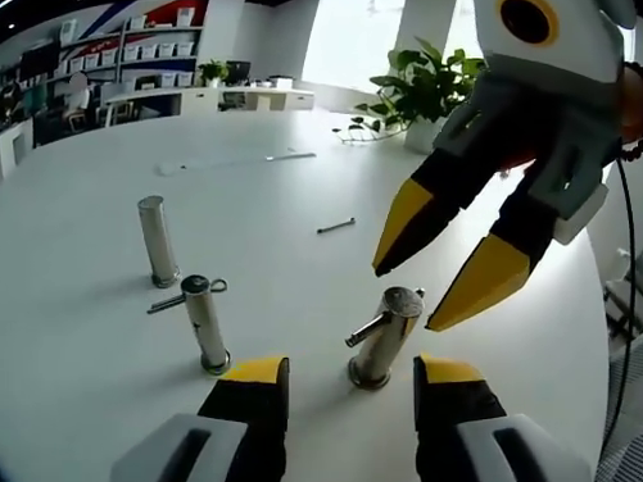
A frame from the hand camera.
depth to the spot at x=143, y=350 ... 5 inches
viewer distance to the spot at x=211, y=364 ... 5 inches
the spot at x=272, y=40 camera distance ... 168 inches
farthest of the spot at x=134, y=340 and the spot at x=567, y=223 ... the spot at x=134, y=340
